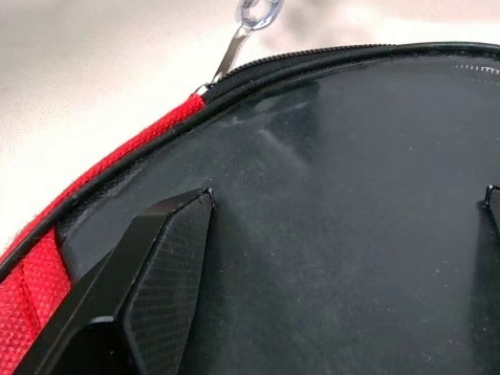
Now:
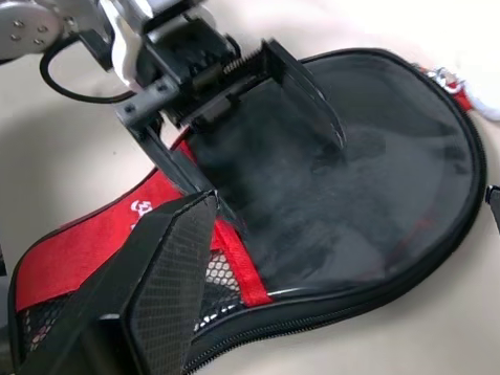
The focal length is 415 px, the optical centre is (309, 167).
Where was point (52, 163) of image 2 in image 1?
out of view
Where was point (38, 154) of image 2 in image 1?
out of view
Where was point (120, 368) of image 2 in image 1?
on the gripper
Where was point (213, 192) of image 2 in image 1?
on the gripper
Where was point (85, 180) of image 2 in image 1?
out of view
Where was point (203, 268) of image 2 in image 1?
on the gripper
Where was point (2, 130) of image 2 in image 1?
out of view
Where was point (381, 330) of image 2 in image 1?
out of view
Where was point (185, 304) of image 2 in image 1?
on the gripper
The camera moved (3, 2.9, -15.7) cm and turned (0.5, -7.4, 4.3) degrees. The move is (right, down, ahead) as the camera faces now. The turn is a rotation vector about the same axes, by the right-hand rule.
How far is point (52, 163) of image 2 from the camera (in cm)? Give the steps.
Same point in image 1: out of view, so can't triangulate
Depth ≈ 29.6 cm
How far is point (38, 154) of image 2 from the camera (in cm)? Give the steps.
Same point in image 1: out of view, so can't triangulate
Depth ≈ 30.2 cm
